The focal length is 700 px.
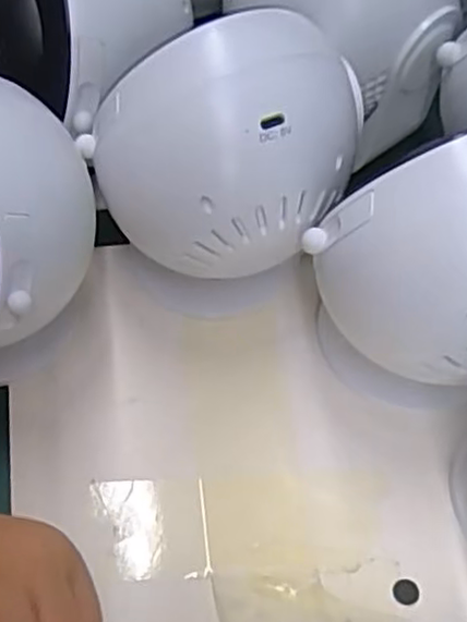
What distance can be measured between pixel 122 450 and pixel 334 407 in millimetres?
100

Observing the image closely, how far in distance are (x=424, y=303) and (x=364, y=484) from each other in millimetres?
93

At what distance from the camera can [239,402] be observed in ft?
1.088

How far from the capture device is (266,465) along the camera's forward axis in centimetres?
31.7

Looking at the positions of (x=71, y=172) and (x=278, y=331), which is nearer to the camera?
(x=71, y=172)

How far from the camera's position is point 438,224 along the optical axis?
256 mm

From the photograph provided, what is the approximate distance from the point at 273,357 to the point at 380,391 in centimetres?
5.1

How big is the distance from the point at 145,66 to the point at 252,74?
0.135 ft

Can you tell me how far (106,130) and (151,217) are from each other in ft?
0.124

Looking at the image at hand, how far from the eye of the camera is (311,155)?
28.1 centimetres

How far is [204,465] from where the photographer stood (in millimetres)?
313

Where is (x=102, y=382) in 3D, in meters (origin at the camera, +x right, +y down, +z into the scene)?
(-0.062, 0.034, 0.328)

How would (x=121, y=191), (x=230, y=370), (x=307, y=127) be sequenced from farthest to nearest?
(x=230, y=370), (x=121, y=191), (x=307, y=127)

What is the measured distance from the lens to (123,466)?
30.8 centimetres

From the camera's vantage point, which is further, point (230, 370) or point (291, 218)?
point (230, 370)

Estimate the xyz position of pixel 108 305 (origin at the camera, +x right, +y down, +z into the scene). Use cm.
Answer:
(-6.3, -0.2, 35.4)

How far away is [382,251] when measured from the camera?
26.7cm

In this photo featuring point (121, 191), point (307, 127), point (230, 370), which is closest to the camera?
point (307, 127)

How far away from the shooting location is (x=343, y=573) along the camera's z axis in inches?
11.37

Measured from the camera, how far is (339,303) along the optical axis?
0.290 m

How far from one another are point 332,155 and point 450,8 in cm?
10.2

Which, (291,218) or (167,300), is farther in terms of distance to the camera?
(167,300)

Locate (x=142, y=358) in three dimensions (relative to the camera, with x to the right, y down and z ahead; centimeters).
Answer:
(-4.4, 2.4, 33.8)
